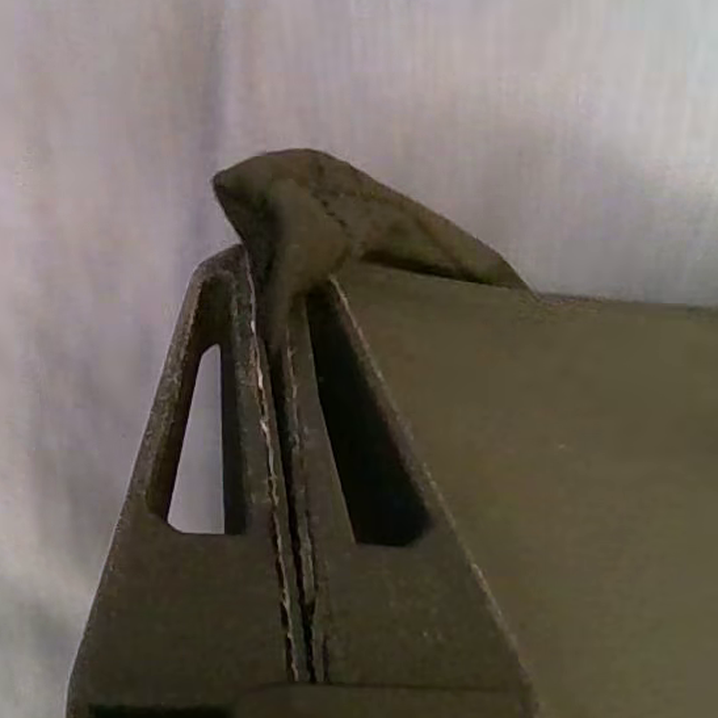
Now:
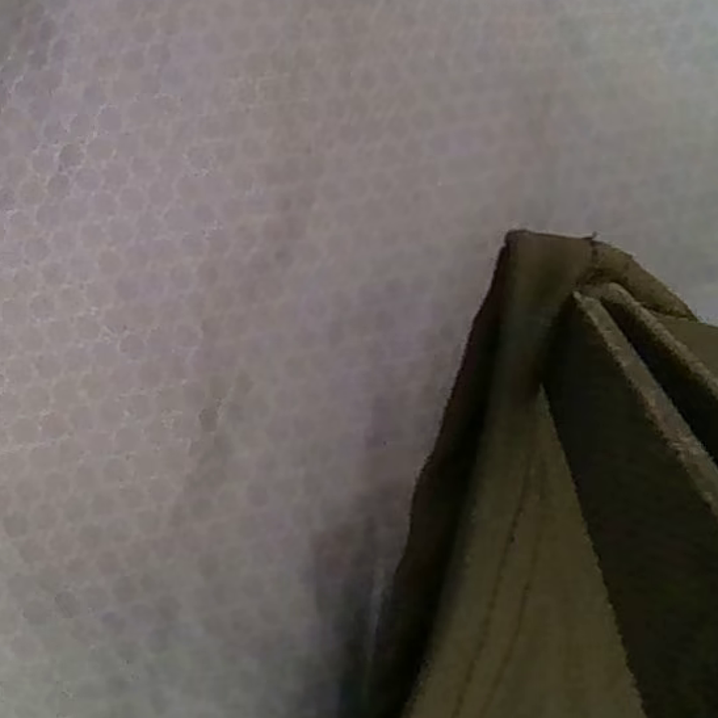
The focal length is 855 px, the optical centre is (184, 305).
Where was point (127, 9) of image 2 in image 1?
out of view
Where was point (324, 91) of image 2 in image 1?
out of view
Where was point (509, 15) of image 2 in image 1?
out of view
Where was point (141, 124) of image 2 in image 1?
out of view
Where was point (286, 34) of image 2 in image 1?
out of view
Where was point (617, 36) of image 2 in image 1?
out of view
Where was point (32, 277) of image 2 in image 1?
out of view
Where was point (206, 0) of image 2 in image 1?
out of view
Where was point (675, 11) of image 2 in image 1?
out of view
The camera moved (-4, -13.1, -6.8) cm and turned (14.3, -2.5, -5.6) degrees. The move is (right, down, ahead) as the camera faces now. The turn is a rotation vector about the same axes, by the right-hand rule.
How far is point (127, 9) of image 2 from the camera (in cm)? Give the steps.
Match in image 1: out of view, so can't triangulate
Depth ≈ 21.8 cm
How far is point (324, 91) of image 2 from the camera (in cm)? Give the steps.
Match in image 1: out of view, so can't triangulate
Depth ≈ 22.4 cm
